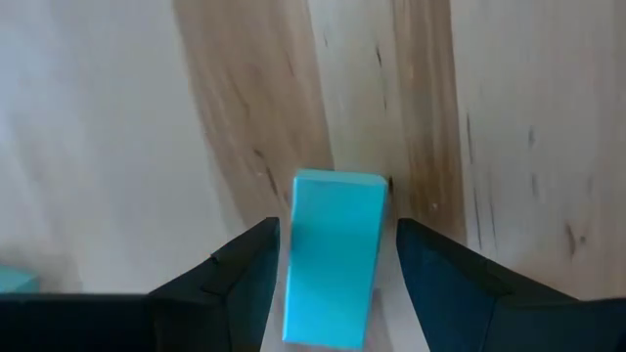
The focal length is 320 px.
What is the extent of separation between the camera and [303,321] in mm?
105

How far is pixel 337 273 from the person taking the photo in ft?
0.33

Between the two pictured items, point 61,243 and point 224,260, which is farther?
point 61,243

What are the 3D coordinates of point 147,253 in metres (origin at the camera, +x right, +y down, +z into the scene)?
(-0.064, 0.028, 0.120)

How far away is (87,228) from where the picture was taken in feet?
0.39

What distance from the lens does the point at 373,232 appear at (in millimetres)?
98

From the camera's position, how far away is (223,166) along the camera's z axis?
0.363ft

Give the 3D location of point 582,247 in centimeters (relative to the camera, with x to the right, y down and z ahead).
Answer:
(9.6, 2.5, 11.3)

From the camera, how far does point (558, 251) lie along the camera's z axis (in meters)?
0.11

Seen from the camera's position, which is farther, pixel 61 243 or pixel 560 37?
pixel 61 243

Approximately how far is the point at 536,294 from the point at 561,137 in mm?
69

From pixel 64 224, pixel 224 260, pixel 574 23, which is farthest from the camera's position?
pixel 64 224

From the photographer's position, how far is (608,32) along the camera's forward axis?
0.316 ft

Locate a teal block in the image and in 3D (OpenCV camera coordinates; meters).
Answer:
[333,258], at (0.006, 0.025, 0.100)

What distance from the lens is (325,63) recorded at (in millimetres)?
101

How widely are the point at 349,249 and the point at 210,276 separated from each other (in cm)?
4.7

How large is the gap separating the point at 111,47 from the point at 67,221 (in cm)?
6.7
